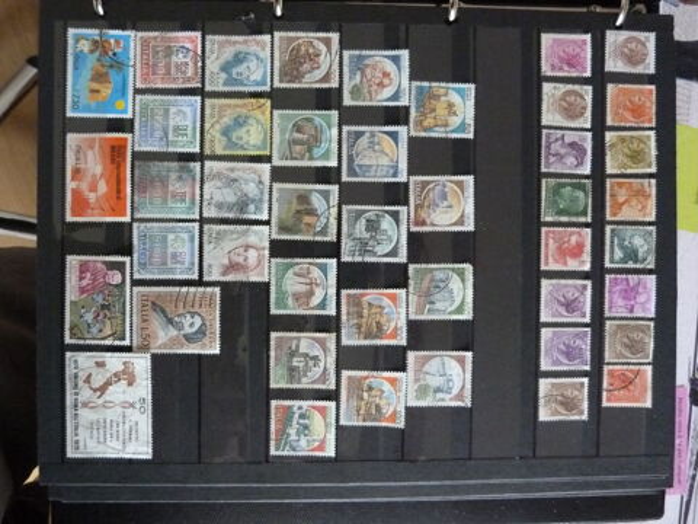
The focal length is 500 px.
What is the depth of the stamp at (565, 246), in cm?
23.6
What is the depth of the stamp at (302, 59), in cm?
23.2
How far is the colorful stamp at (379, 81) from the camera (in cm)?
23.3
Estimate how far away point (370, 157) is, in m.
0.233
